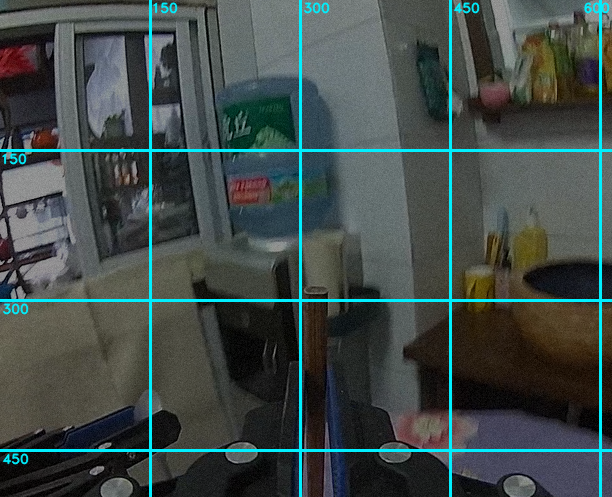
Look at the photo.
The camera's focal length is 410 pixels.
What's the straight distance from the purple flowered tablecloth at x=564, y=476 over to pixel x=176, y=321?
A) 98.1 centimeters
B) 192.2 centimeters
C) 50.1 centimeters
A

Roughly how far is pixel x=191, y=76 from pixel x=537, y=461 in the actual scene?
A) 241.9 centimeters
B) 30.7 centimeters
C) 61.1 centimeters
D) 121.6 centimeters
D

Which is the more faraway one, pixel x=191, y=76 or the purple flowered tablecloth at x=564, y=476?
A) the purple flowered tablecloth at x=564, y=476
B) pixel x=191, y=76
B

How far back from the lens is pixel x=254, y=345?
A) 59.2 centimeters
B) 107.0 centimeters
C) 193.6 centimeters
B

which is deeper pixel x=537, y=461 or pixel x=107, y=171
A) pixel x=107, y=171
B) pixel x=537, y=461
A

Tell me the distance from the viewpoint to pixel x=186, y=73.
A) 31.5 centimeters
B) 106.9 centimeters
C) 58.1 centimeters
B

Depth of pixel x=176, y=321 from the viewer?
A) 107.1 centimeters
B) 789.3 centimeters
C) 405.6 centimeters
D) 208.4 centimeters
A

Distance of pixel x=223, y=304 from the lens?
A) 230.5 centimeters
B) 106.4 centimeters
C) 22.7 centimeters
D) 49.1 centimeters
B

